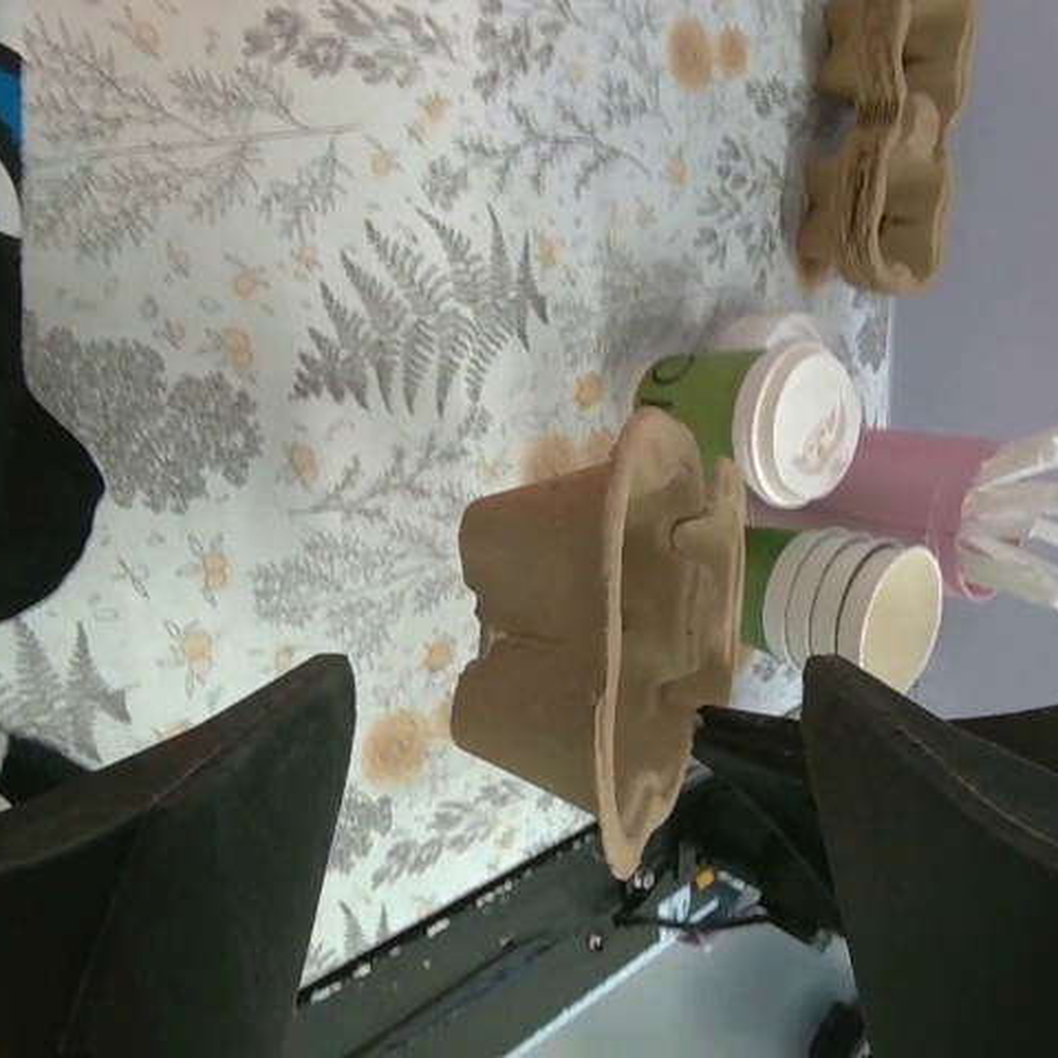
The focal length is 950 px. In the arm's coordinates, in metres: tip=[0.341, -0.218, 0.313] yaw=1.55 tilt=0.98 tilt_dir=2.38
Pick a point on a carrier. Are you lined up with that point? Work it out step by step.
Carrier: pixel (605, 618)
Spot straight below the gripper: (54, 481)
Offset right in the image ≈ 0.032 m
Offset up in the image ≈ -0.005 m
Image right, in the arm's axes = (cos(yaw), sin(yaw)) = (cos(1.55), sin(1.55)) = (0.021, 1.000)
Image up, in the arm's axes = (-sin(yaw), cos(yaw)) = (-1.000, 0.021)
Move = offset right × image right + offset up × image up = 0.032 × (0.021, 1.000) + (-0.005) × (-1.000, 0.021) = (0.006, 0.032) m
Target = tip + move = (0.341, -0.218) + (0.006, 0.032) = (0.347, -0.186) m
Length of the move = √(0.006² + 0.032²) = 0.033 m
Lined up (within 0.02 m)? 0.033 ≥ 0.02, so no
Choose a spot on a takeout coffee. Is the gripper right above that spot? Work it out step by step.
Takeout coffee: pixel (768, 411)
Spot straight below the gripper: (54, 481)
Offset right in the image ≈ 0.310 m
Offset up in the image ≈ 0.012 m
Image right, in the arm's axes = (cos(yaw), sin(yaw)) = (cos(1.55), sin(1.55)) = (0.021, 1.000)
Image up, in the arm's axes = (-sin(yaw), cos(yaw)) = (-1.000, 0.021)
Move = offset right × image right + offset up × image up = 0.310 × (0.021, 1.000) + 0.012 × (-1.000, 0.021) = (-0.005, 0.310) m
Target = tip + move = (0.341, -0.218) + (-0.005, 0.310) = (0.336, 0.092) m
Length of the move = √((-0.005)² + 0.310²) = 0.310 m
Lined up (within 0.02 m)? 0.310 ≥ 0.02, so no
